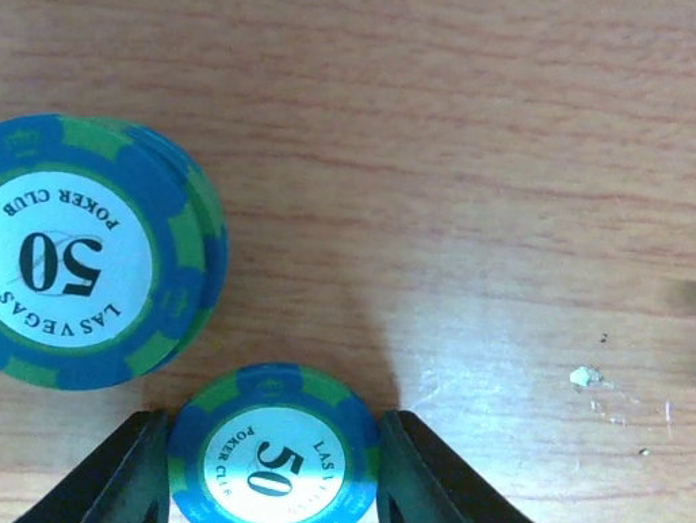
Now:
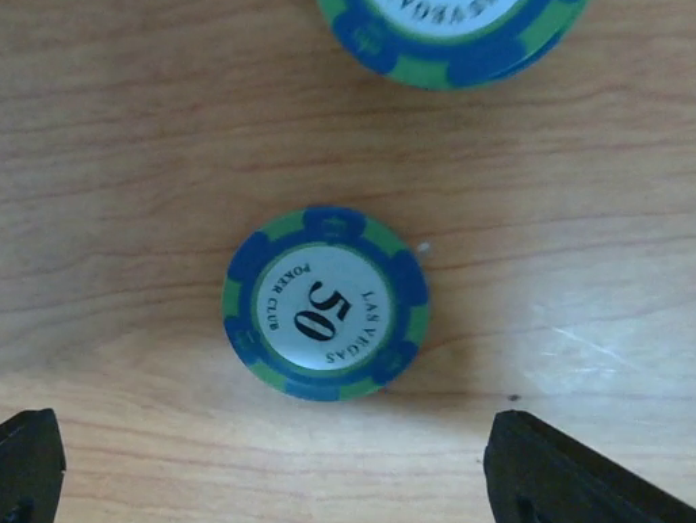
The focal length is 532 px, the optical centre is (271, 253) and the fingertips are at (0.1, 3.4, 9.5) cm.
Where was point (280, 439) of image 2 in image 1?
out of view
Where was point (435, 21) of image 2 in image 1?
[46, 331]
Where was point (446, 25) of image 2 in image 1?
[56, 336]
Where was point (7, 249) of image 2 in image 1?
out of view
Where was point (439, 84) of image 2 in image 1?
[51, 387]
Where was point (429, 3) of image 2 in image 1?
[40, 314]
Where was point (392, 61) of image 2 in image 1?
[3, 359]
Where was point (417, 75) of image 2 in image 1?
[29, 375]
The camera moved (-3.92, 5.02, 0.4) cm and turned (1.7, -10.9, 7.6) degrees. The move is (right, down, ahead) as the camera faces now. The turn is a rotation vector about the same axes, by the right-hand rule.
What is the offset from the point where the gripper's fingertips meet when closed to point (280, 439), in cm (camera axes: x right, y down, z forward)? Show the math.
Same point in image 1: out of view, so can't triangulate
Depth ≈ 11.4 cm
Right of the camera = (x - centre x) * depth / focal length = (280 - 271) * 11.4 / 532 = 0.2 cm
Down from the camera = (y - centre y) * depth / focal length = (439 - 253) * 11.4 / 532 = 4.0 cm
Offset = (right, down, depth) - fingertips = (0.2, 4.0, 11.4) - (0.1, 3.4, 9.5) = (0.1, 0.6, 1.9) cm
If I closed now, would that point be between the fingertips? maybe
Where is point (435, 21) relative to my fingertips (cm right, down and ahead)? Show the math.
Same point in image 1: (46, 331)
Lens distortion: small
Corrected for the turn = (46, 331) rotated by (-1.7, 10.9, -7.6) degrees = (169, 363)
Parallax in y = 363 - 21 = 342 px
Pixels from centre = 363 - 253 = 110 px
Depth = (focal length * move down - pixels from centre * move ahead) / parallax = (532 * 5.02 - 110 * 0.4) / 342 = (2670.64 - 44) / 342 = 2626.64 / 342 = 7.7 cm
Right of the camera = (x - centre x) * depth / focal length = (435 - 271) * 7.7 / 532 = 2.4 cm
Down from the camera = (y - centre y) * depth / focal length = (21 - 253) * 7.7 / 532 = -3.4 cm
Offset = (right, down, depth) - fingertips = (2.4, -3.4, 7.7) - (0.1, 3.4, 9.5) = (2.3, -6.8, -1.8) cm
If I closed now, would that point be between the fingertips? no
